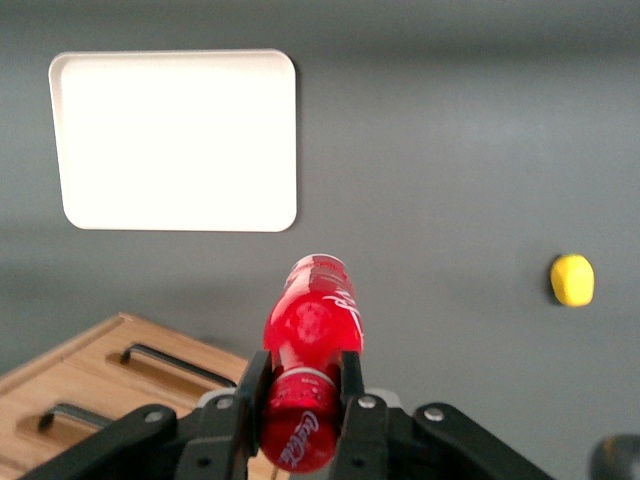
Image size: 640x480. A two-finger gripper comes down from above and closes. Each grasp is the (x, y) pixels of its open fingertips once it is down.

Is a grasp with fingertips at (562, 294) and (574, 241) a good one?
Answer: No

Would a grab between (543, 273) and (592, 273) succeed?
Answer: Yes

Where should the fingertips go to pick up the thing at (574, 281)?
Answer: [[539, 277], [596, 278]]

